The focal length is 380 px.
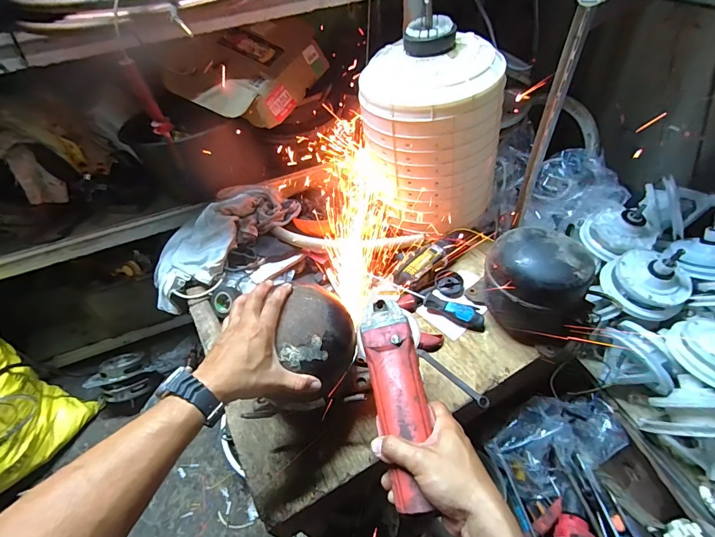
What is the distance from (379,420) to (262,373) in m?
0.15

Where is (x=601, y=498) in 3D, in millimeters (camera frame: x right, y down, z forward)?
(392, 370, 617)

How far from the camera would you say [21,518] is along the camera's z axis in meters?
0.28

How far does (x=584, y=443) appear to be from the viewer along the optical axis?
0.68m

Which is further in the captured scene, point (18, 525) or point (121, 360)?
point (121, 360)

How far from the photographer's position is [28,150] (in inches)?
30.42

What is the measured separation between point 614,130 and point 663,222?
419 mm

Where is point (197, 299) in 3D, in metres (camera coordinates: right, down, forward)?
(-0.327, 0.064, 0.757)

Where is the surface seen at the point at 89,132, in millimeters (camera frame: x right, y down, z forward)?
(-608, -309, 833)

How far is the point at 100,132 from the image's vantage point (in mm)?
801

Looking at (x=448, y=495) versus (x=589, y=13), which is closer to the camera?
(x=448, y=495)

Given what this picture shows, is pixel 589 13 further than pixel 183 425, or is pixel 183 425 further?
pixel 589 13

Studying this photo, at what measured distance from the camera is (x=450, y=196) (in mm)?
768

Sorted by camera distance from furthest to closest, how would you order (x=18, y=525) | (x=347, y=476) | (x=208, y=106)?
(x=208, y=106) > (x=347, y=476) > (x=18, y=525)

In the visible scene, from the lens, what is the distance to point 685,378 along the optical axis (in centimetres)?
65.3

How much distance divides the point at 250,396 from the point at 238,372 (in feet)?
0.11

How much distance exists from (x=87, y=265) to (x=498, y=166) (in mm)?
1143

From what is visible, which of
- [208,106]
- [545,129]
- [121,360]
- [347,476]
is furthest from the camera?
[121,360]

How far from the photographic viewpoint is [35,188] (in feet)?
2.54

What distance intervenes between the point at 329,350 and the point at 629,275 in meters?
0.61

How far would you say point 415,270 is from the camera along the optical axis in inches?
29.17

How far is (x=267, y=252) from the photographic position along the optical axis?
0.79 metres

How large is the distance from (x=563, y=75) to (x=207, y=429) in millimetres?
1048
